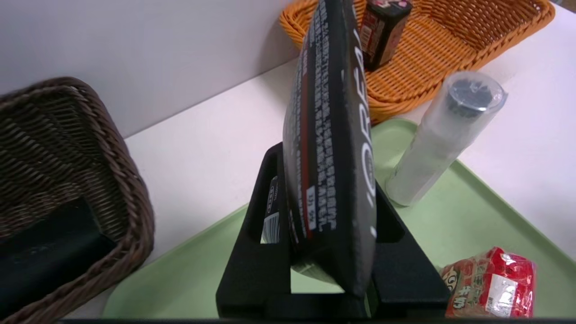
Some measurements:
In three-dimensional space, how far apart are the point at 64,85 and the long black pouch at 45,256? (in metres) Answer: 0.146 metres.
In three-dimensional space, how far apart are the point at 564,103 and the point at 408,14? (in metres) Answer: 0.245 metres.
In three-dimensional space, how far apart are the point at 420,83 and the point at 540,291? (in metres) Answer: 0.264 metres.
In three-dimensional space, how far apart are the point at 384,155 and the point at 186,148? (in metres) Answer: 0.237 metres.
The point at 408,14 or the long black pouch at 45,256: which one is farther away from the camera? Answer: The point at 408,14.
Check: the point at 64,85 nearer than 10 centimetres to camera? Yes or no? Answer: No.
